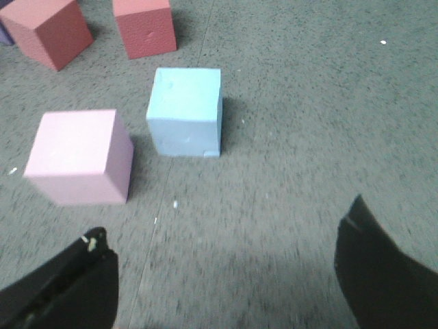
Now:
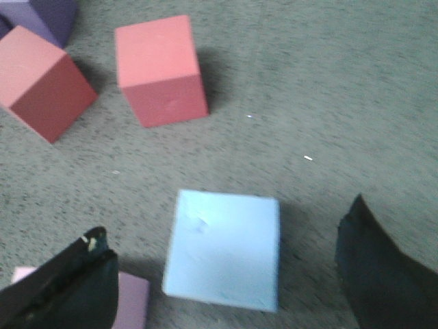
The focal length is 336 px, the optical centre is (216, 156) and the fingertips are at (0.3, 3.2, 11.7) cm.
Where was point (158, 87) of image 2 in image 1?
[141, 17]
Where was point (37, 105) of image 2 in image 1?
[53, 32]
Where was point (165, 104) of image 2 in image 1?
[146, 35]
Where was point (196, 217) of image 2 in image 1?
[167, 81]
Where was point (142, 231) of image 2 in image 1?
[128, 119]
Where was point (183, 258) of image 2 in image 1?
[158, 101]
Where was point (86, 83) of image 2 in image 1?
[87, 29]
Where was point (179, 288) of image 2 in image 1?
[156, 115]
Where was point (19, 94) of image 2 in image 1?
[42, 21]
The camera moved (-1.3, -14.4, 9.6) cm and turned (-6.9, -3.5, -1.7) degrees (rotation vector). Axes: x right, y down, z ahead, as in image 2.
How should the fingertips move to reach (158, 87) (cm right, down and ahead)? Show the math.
Same point in image 1: (141, 17)
Lens distortion: small
Corrected for the turn = (141, 17) rotated by (6.9, 3.5, 1.7) degrees = (163, -33)
Shift in y = -33 - 87 = -120 px
Pixels from centre = -33 - 156 = -189 px
Depth = (focal length × move down - pixels from centre × move ahead) / shift = (336 × (-14.4) - (-189) × 9.6) / (-120) = (-4838.4 - (-1814.4)) / (-120) = -3024 / (-120) = 25.2 cm
Right of the camera = (x - centre x) × depth / focal length = (158 - 216) × 25.2 / 336 = -4.3 cm
Down from the camera = (y - centre y) × depth / focal length = (87 - 156) × 25.2 / 336 = -5.2 cm
Offset = (right, down, depth) - fingertips = (-4.3, -5.2, 25.2) - (0.3, 3.2, 11.7) = (-4.6, -8.4, 13.5) cm
Between the fingers? no
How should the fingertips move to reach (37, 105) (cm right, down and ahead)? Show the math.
Same point in image 1: (53, 32)
Lens distortion: small
Corrected for the turn = (53, 32) rotated by (6.9, 3.5, 1.7) degrees = (74, -17)
Shift in y = -17 - 105 = -122 px
Pixels from centre = -17 - 156 = -173 px
Depth = (focal length × move down - pixels from centre × move ahead) / shift = (336 × (-14.4) - (-173) × 9.6) / (-122) = (-4838.4 - (-1660.8)) / (-122) = -3177.6 / (-122) = 26.0 cm
Right of the camera = (x - centre x) × depth / focal length = (37 - 216) × 26.0 / 336 = -13.9 cm
Down from the camera = (y - centre y) × depth / focal length = (105 - 156) × 26.0 / 336 = -3.9 cm
Offset = (right, down, depth) - fingertips = (-13.9, -3.9, 26.0) - (0.3, 3.2, 11.7) = (-14.2, -7.1, 14.3) cm
Between the fingers? no
